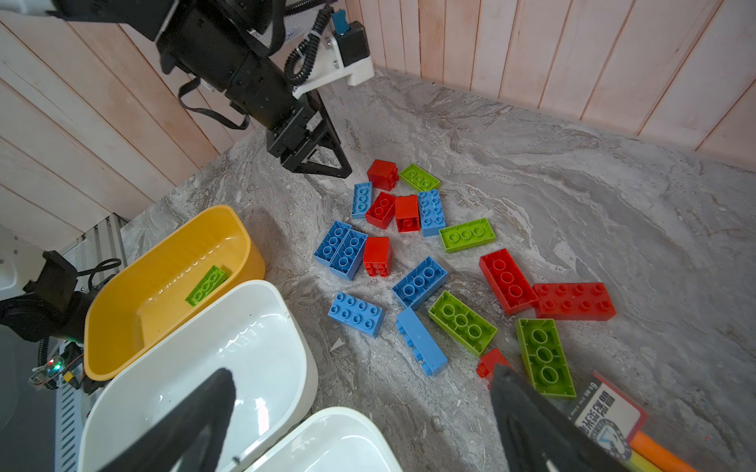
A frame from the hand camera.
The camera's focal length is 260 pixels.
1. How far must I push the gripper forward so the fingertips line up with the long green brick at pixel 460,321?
Estimated 157 mm.
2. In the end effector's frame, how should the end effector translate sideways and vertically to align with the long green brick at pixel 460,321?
You'd move 115 mm to the right and 130 mm down.
